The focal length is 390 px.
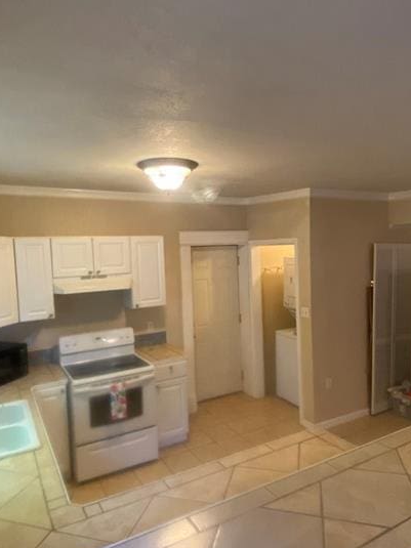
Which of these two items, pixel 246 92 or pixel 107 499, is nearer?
pixel 246 92

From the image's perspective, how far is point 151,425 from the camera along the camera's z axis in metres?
3.50

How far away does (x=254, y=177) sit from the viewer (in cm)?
330

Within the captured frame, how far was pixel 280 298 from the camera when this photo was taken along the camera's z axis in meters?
5.21

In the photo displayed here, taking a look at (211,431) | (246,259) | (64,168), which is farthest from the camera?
(246,259)

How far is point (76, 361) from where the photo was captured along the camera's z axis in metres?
3.64

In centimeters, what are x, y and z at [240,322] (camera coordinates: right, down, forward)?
(44, 62, 506)

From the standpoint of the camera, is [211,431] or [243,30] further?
[211,431]

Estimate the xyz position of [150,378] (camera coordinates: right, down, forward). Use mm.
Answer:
(-498, 936, 3486)

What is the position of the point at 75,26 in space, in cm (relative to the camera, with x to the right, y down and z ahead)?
(-34, -64, 100)

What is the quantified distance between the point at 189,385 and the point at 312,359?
4.66 ft

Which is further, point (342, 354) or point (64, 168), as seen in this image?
point (342, 354)

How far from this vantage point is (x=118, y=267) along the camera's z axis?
145 inches

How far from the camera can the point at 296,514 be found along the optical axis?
129 cm

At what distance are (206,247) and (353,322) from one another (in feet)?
6.12

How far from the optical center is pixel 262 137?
2077 millimetres

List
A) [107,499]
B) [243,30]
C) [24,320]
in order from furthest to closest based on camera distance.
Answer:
[24,320], [107,499], [243,30]

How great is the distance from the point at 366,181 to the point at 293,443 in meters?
2.40

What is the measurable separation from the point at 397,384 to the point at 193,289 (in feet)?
8.59

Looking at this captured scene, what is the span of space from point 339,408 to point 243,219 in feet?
7.86

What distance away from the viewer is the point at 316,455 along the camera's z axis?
10.1 feet

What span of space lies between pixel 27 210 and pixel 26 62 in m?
2.59

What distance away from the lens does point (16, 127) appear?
1811mm
